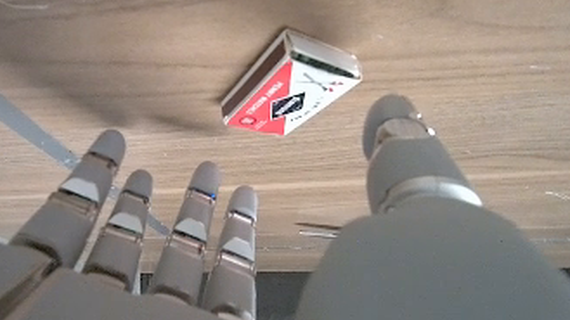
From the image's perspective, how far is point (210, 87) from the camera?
180mm

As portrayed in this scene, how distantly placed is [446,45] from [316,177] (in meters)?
0.144

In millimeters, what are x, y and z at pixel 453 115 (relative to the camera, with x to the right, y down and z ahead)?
(84, -20, 222)

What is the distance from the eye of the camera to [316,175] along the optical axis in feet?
0.964

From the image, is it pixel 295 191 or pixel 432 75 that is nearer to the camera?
pixel 432 75

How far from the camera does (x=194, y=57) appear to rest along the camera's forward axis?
16.0 cm

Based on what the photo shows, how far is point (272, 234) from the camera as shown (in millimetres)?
469

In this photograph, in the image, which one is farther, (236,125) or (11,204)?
(11,204)

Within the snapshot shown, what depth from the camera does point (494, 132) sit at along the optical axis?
0.245m

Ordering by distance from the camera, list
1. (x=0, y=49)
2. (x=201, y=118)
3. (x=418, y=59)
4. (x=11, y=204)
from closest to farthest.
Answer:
1. (x=0, y=49)
2. (x=418, y=59)
3. (x=201, y=118)
4. (x=11, y=204)

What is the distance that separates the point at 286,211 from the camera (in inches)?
14.86

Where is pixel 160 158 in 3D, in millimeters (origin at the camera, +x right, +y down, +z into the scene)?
(-83, -1, 246)

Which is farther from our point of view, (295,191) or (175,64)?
(295,191)

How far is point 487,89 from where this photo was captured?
0.202m

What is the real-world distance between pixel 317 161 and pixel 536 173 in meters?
0.164

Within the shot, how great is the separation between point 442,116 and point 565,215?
29.3 cm

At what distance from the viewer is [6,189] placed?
280 mm

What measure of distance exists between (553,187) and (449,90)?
0.665ft

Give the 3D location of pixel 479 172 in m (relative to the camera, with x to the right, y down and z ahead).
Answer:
(0.135, 0.010, 0.307)

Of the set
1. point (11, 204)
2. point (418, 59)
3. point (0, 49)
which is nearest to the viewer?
point (0, 49)

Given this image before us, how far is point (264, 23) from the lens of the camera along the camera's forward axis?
0.147m

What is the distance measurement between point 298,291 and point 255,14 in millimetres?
713

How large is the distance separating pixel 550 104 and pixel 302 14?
14.5 centimetres
